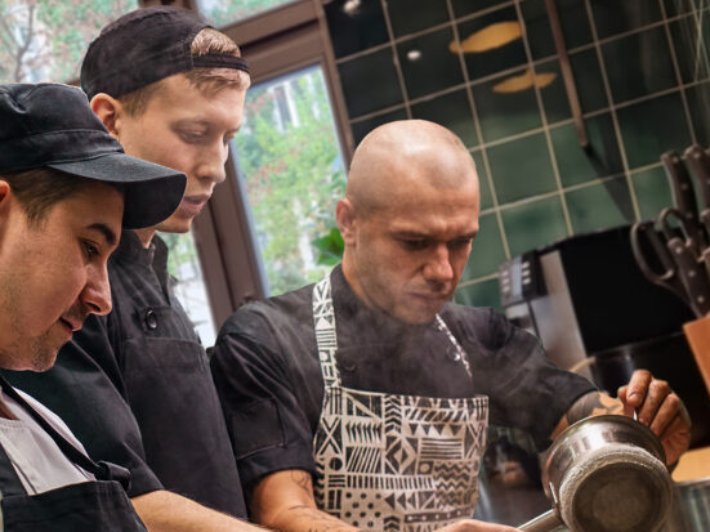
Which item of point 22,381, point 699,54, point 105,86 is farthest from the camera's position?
point 699,54

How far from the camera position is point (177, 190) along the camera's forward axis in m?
0.69

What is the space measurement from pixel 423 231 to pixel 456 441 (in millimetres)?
152

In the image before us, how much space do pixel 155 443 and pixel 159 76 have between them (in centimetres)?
27

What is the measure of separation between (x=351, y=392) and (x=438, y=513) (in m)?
0.10

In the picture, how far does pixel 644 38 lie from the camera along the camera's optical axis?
2.68ft

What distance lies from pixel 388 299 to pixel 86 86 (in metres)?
0.28

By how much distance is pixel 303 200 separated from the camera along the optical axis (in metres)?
0.80

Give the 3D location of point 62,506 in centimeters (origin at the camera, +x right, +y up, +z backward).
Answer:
(-16, -13, -56)

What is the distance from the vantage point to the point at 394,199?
0.74 meters

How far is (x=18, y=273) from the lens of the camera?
577mm

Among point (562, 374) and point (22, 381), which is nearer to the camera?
point (22, 381)

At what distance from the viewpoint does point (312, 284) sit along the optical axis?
77 centimetres

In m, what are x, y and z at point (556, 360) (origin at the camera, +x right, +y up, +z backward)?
(0.16, -0.07, -0.82)

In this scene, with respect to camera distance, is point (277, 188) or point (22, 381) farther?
point (277, 188)

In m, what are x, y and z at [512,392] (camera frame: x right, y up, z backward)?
(0.12, -0.09, -0.76)

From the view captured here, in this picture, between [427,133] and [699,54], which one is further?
[699,54]

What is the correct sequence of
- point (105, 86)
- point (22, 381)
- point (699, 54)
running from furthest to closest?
point (699, 54) → point (105, 86) → point (22, 381)

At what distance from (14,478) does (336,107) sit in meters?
0.39

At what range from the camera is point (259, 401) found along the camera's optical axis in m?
0.71

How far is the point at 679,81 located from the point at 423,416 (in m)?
0.35

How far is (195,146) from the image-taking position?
0.76 metres

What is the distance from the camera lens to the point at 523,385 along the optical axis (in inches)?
30.0
